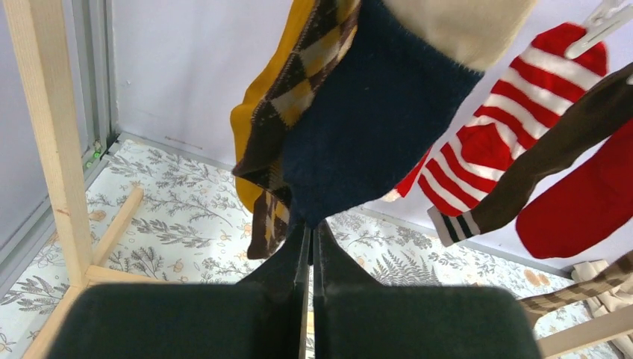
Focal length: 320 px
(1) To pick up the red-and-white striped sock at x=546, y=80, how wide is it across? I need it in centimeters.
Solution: 6.3
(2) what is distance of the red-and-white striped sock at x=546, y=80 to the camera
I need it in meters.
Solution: 0.289
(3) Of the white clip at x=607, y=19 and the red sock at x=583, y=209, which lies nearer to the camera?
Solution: white clip
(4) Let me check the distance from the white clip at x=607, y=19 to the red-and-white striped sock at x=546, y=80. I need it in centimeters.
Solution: 5.6
